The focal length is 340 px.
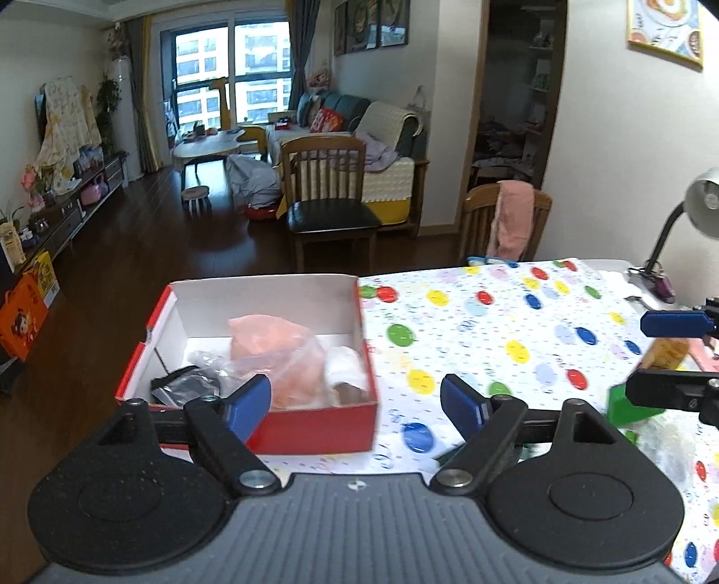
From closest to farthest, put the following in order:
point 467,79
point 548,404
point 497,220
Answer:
point 548,404
point 497,220
point 467,79

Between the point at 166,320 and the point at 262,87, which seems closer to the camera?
the point at 166,320

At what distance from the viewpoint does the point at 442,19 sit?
4.556 feet

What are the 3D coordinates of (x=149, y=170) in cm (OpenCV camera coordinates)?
(-266.3, -171.5, 355.3)

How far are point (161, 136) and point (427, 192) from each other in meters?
3.66

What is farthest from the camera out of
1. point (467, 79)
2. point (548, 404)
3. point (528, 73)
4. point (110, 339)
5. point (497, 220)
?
point (528, 73)

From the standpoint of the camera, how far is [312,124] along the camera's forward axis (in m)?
3.11

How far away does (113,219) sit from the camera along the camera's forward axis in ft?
8.18

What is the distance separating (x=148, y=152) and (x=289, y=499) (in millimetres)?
4686

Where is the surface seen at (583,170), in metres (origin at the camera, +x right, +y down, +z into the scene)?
(0.798, -0.456, 0.910)

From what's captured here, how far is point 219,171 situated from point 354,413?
149.97 inches

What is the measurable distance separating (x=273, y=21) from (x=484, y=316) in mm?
4648

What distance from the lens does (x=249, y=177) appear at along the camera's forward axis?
2172 mm

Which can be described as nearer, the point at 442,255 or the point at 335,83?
the point at 442,255

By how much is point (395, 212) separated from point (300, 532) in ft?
6.66

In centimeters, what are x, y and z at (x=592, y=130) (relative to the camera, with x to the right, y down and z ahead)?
(80.4, -57.9, 81.5)

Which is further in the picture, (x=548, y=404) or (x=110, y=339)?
(x=110, y=339)

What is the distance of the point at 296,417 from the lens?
0.29 metres

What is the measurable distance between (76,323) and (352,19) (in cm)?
349.5

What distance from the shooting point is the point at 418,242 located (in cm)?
219.2

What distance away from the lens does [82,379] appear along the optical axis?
1168 mm

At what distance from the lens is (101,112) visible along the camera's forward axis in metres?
2.51

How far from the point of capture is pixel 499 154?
3.04 meters
